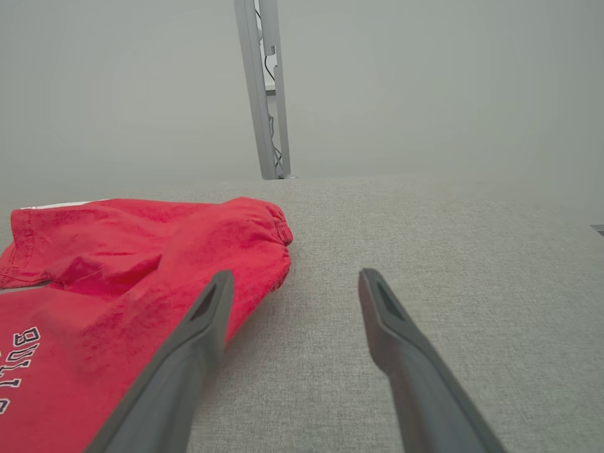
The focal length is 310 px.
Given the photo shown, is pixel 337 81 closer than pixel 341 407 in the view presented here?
No

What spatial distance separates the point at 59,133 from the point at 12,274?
0.557m

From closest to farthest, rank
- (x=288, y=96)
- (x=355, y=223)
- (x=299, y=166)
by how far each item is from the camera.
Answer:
(x=355, y=223) → (x=288, y=96) → (x=299, y=166)

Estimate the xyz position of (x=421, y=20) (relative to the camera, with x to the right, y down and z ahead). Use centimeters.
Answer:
(21.4, -37.1, 55.8)

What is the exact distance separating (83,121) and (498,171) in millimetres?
930

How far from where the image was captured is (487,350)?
19.0cm

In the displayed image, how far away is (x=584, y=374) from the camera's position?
0.175m

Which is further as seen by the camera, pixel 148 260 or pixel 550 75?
pixel 550 75

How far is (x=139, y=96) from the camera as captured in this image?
620mm

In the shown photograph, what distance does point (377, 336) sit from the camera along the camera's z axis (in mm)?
85

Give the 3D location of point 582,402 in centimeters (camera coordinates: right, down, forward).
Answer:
(14.8, 9.3, 16.1)

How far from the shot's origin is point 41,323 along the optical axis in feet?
0.624

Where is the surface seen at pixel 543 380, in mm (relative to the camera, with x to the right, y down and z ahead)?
(134, 86, 173)

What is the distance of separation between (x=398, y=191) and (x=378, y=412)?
0.271m

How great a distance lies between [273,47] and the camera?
0.589 metres

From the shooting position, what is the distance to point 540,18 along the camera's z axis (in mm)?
549

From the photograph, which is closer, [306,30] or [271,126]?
[306,30]

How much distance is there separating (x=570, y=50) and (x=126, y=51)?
0.844 m

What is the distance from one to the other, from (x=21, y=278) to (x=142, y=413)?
28.6cm

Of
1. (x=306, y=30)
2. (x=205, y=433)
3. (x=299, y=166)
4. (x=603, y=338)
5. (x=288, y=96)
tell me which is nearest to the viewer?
(x=205, y=433)

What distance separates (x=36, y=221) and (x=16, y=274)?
5.2 cm

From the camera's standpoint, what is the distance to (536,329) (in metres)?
0.202

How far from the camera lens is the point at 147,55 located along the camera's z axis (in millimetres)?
579
